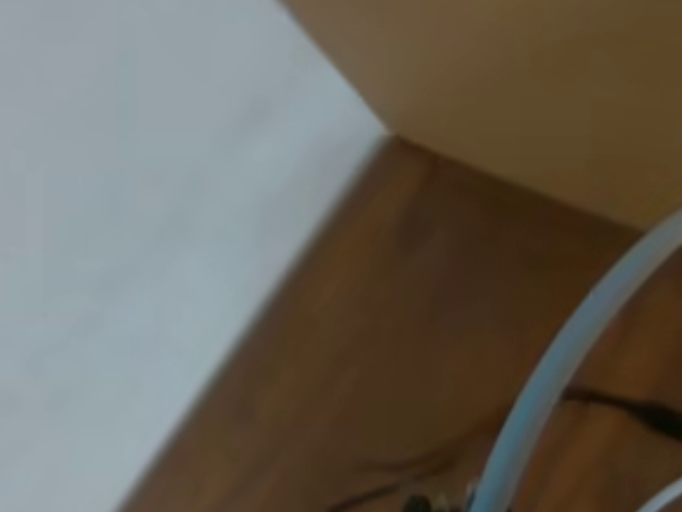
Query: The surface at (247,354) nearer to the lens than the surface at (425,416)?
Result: No.
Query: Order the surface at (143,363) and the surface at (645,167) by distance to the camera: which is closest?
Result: surface at (645,167)
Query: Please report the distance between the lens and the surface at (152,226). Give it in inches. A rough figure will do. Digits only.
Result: 24
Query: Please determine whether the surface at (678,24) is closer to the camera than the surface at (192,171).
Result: Yes.
